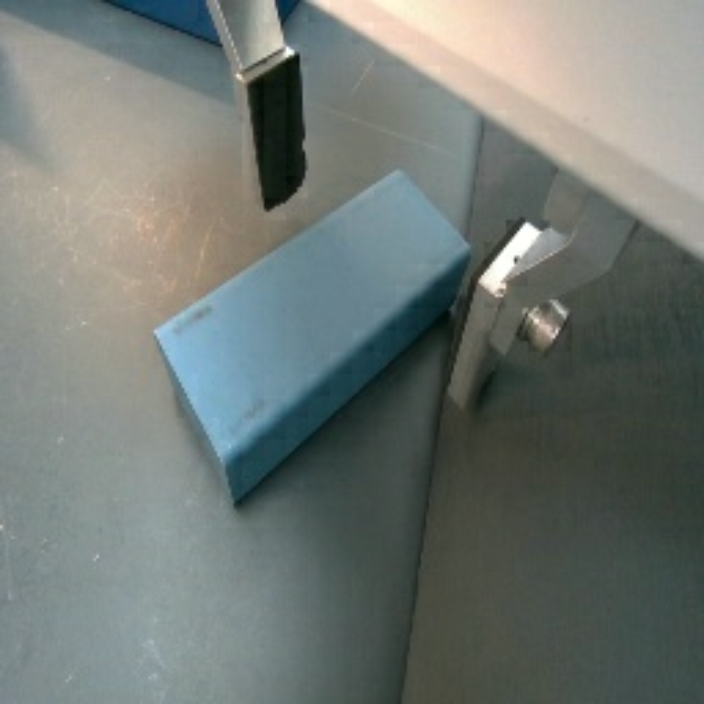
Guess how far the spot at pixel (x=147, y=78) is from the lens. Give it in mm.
216 mm
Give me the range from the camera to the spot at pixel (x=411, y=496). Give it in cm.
13.7 cm
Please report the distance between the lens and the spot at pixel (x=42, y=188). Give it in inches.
7.0 in
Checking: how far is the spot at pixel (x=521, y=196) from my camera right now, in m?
0.168 m
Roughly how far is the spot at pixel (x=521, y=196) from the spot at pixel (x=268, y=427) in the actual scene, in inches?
4.7 in
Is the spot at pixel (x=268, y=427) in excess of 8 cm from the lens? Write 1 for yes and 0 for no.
1
